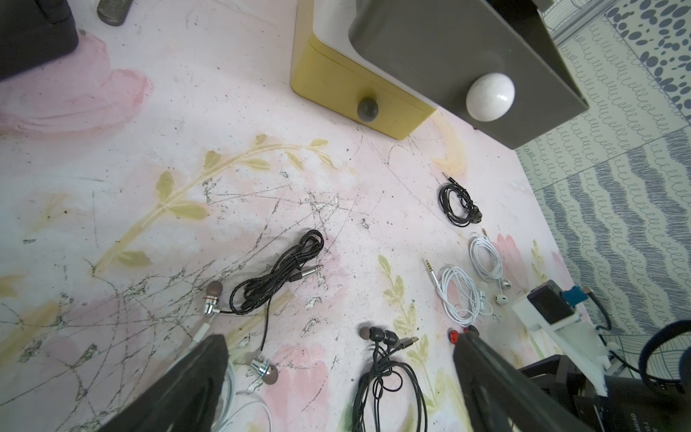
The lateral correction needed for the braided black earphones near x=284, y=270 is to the left.
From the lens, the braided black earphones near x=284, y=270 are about 21.2 cm away.
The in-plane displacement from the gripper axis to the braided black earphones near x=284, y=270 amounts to 5.0 cm to the left and 5.1 cm down.
